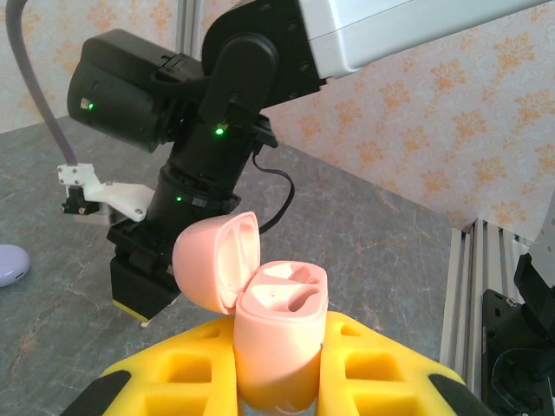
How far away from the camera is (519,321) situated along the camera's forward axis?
0.39 meters

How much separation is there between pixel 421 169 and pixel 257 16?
22.99 inches

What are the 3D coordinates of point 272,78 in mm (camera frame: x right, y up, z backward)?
(0, 73, -190)

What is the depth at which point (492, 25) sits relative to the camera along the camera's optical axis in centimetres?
52.7

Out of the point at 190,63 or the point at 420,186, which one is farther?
the point at 420,186

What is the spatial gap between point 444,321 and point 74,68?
0.72 m

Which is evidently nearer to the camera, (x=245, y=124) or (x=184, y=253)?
(x=184, y=253)

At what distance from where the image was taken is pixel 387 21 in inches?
7.38

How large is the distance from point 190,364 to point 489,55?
26.11 inches

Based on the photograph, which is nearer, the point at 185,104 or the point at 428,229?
the point at 185,104

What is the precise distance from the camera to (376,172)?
72.5 cm

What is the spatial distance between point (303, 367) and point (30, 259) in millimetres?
406

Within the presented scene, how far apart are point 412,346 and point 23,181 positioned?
54.5 centimetres

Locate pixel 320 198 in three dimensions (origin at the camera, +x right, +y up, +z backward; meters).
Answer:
(0.082, 0.017, -0.595)

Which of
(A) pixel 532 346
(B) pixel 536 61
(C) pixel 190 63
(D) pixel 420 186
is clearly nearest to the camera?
(C) pixel 190 63

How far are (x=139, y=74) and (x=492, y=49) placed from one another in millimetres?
570

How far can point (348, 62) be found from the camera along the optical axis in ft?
0.65

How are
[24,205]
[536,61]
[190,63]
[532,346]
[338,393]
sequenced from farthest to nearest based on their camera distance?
[536,61] → [24,205] → [532,346] → [190,63] → [338,393]

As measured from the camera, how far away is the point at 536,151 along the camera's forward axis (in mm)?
576

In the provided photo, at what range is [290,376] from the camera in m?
0.07

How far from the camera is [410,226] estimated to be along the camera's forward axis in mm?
592

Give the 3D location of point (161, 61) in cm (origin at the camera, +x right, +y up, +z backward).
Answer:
(-7.3, 9.7, -22.3)

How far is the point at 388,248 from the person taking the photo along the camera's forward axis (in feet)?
1.74
